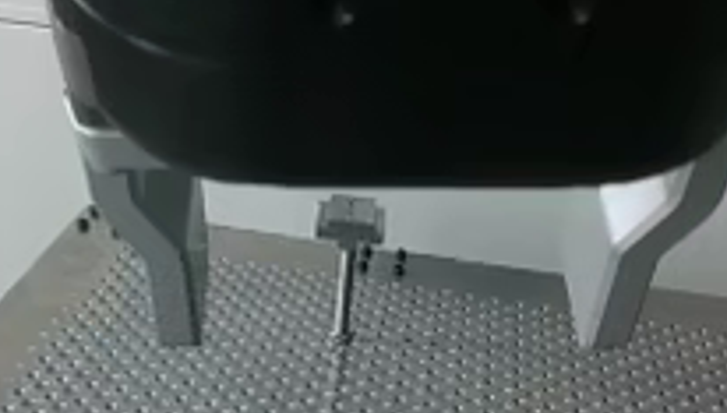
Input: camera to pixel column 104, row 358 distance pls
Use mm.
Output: 722 mm
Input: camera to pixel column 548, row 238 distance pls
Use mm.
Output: 1392 mm
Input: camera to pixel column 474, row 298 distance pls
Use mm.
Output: 857 mm
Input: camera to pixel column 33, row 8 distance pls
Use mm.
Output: 1371 mm
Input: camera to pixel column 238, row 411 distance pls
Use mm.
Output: 681 mm
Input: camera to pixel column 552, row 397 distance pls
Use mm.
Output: 734 mm
